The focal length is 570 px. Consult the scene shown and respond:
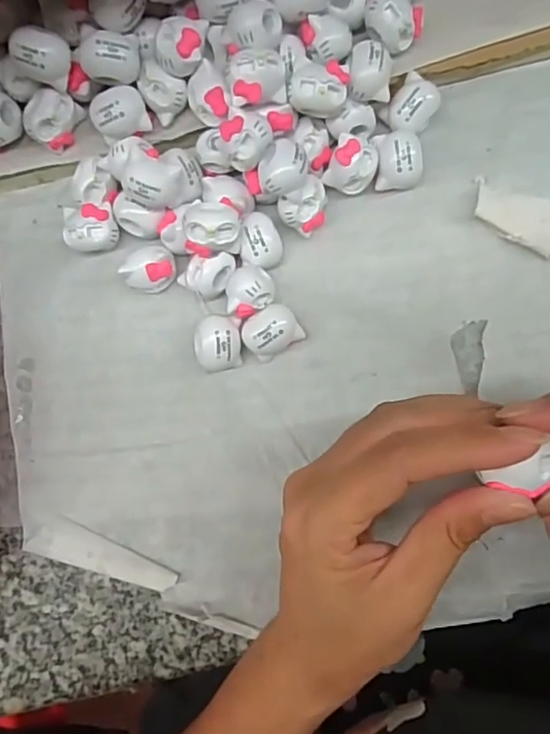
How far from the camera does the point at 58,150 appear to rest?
0.274m

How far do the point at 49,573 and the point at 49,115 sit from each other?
0.211m

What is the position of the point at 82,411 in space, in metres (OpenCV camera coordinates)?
(-0.092, 0.021, 0.273)

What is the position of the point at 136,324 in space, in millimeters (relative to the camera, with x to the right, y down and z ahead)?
(-67, -21, 277)

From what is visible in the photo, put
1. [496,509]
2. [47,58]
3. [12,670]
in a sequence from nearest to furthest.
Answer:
[496,509]
[47,58]
[12,670]

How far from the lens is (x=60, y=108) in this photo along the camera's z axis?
25.9cm

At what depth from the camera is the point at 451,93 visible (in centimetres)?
27.7

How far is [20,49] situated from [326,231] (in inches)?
5.97

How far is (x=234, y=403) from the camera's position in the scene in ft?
0.872

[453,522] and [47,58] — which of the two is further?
[47,58]

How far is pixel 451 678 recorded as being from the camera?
262mm

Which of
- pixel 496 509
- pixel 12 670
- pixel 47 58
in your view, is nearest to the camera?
pixel 496 509

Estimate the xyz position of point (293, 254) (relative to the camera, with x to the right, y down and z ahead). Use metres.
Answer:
(0.009, -0.054, 0.273)

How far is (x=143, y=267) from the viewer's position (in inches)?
10.24

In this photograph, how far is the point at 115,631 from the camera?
262 millimetres

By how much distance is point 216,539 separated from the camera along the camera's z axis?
259 millimetres

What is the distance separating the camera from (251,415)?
0.264 metres

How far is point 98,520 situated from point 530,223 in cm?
24.3

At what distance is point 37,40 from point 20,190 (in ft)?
0.242

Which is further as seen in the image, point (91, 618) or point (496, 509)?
point (91, 618)

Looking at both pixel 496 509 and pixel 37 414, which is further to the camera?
pixel 37 414

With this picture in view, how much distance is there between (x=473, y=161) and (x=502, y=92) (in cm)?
3.5

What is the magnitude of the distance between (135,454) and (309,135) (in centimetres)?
16.8
